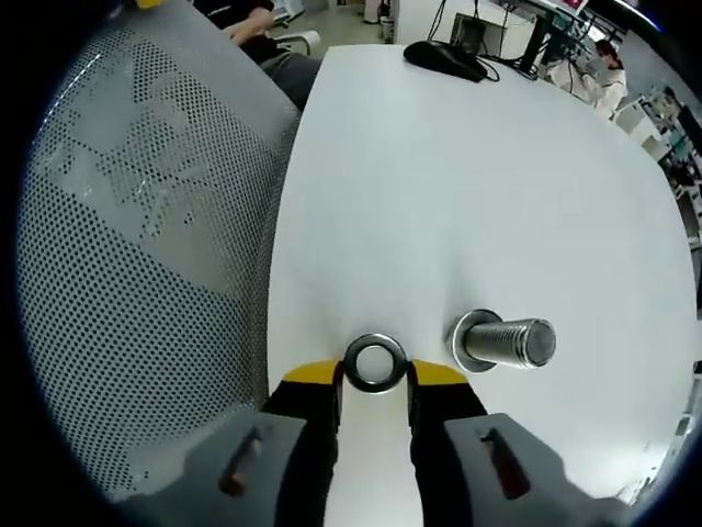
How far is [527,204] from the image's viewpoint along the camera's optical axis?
15.3cm

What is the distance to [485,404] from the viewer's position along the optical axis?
112 millimetres

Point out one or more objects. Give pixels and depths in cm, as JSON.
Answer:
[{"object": "white table", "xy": [461, 188], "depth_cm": 15.7}, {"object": "washer", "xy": [375, 363], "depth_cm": 12.3}, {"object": "threaded stud", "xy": [507, 342], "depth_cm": 7.2}]

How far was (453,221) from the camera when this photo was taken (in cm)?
14.9

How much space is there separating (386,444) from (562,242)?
0.200 metres

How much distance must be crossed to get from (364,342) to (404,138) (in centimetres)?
15.7

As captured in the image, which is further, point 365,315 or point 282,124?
point 282,124

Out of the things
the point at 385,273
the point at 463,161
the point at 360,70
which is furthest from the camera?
the point at 360,70

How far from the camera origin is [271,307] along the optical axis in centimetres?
13.4

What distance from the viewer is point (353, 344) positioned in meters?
0.123

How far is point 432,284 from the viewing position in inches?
5.37

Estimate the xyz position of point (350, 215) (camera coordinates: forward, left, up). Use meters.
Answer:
(0.151, 0.012, 0.029)

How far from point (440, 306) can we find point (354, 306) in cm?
5.1

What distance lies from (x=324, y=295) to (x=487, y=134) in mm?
203

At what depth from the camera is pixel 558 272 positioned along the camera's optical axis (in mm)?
136

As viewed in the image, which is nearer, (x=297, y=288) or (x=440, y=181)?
(x=297, y=288)

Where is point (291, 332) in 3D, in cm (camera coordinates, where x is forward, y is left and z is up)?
(13.0, 4.7, -4.3)

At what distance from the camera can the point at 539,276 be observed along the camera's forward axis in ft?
0.446
